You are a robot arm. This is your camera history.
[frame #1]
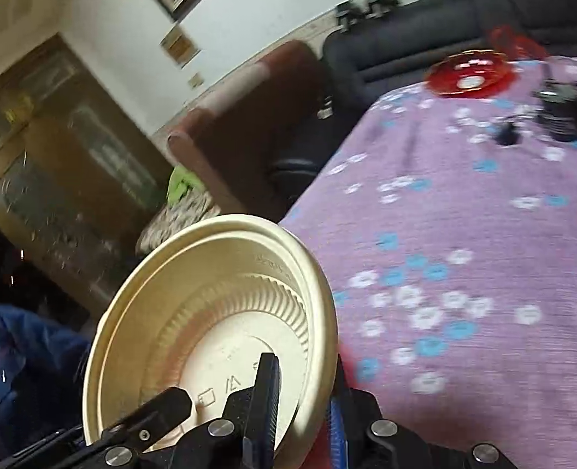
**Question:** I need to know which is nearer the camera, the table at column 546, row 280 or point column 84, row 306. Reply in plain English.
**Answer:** I'd say the table at column 546, row 280.

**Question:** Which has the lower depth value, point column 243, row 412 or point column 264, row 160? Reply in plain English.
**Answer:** Should be point column 243, row 412.

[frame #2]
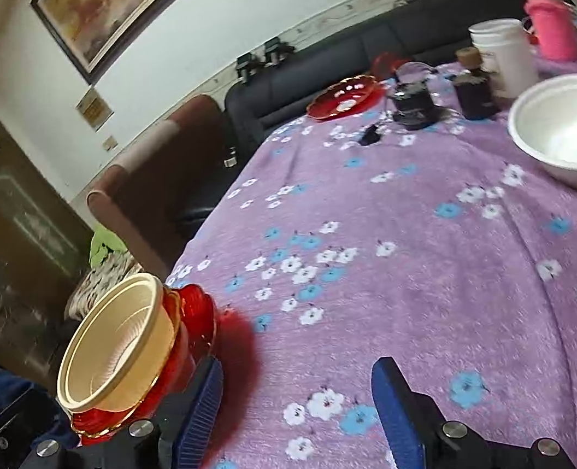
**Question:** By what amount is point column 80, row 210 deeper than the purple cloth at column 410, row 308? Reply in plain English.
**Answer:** Something like 276.8 centimetres.

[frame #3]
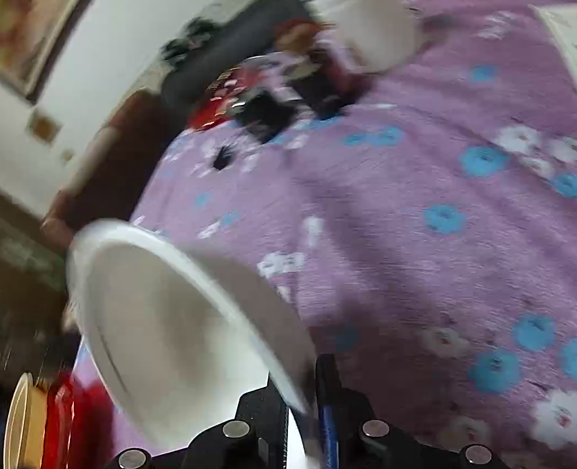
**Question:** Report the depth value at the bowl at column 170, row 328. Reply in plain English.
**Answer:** Approximately 17.4 centimetres.

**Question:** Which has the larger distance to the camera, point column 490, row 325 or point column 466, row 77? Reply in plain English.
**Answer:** Point column 466, row 77 is more distant.

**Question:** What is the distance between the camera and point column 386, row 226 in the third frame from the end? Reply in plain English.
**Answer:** I'd say 35.6 centimetres.

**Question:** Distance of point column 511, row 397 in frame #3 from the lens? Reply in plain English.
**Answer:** 10.1 centimetres or so.

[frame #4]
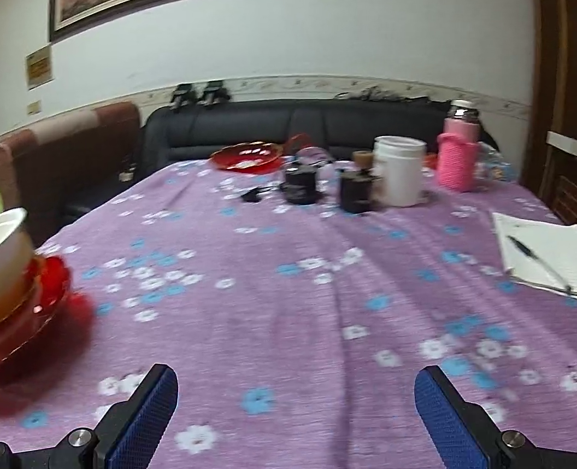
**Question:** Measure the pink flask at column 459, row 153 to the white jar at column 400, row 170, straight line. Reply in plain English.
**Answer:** Best guess: 18.2 centimetres.

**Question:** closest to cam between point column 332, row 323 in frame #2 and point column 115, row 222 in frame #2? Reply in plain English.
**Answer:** That's point column 332, row 323 in frame #2.

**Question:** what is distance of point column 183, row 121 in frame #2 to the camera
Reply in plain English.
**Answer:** I'd say 166.8 centimetres.

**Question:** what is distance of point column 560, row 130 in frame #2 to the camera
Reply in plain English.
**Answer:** About 24.8 centimetres from the camera.

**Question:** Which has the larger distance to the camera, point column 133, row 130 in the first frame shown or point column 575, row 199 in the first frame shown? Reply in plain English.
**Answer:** Looks like point column 133, row 130 in the first frame shown.

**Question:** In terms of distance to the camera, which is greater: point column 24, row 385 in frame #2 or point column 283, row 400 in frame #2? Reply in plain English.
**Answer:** Point column 24, row 385 in frame #2, by depth.

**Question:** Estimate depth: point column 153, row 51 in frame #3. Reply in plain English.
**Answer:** Close to 157.8 centimetres.

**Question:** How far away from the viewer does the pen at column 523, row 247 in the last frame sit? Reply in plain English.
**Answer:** It's roughly 38.1 centimetres from the lens.

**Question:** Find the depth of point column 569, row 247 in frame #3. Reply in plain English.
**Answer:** Roughly 11.4 centimetres.

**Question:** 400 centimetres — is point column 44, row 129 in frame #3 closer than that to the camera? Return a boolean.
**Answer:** true

